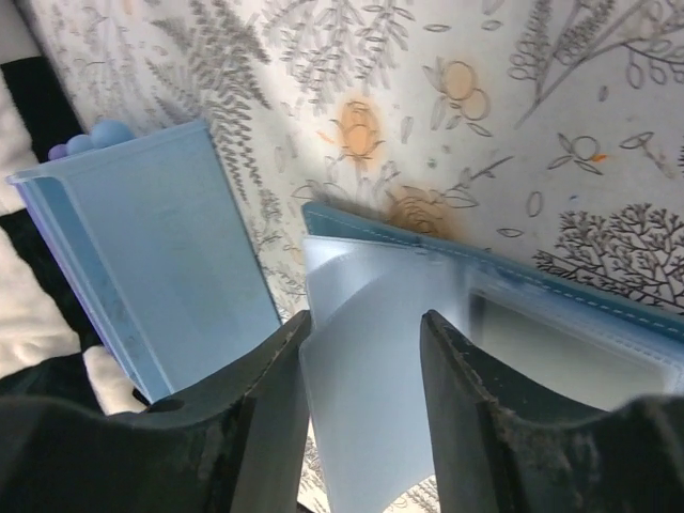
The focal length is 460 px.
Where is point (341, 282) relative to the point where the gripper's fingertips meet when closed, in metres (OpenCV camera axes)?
(-0.008, -0.010, 0.023)

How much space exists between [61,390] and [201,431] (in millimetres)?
457

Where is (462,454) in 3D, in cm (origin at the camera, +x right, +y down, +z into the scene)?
(2.2, 3.6, 8.2)

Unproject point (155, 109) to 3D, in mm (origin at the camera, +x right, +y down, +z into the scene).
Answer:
(-110, -87, 281)

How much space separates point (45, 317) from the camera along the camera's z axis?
1.381 ft

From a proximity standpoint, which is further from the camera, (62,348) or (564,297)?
(62,348)

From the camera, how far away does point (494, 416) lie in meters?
0.065

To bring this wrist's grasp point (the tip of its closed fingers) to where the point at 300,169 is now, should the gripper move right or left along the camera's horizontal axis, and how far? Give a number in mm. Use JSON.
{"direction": "left", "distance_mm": 25}

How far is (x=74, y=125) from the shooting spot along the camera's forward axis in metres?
0.428

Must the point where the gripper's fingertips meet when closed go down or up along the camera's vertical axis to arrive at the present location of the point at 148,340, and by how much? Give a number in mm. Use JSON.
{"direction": "down", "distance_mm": 21}

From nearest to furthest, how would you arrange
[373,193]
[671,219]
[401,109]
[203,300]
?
[671,219]
[401,109]
[373,193]
[203,300]

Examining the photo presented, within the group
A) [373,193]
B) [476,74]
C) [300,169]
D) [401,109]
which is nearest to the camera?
[476,74]

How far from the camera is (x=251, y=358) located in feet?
0.335

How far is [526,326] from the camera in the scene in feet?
0.405

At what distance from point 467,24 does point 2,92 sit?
0.399 meters

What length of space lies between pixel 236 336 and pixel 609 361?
19.9 centimetres

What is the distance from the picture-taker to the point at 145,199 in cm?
22.3

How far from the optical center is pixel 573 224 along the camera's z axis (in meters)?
0.111

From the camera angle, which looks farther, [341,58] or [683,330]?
[341,58]

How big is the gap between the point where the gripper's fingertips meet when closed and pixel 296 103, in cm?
8.5

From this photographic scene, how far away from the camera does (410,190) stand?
0.150 meters

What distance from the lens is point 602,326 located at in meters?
0.108

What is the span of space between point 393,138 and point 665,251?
0.266ft

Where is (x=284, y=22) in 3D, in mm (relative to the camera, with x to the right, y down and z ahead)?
(-19, -80, 159)

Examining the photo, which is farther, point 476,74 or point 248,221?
point 248,221

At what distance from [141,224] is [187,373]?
0.264 feet
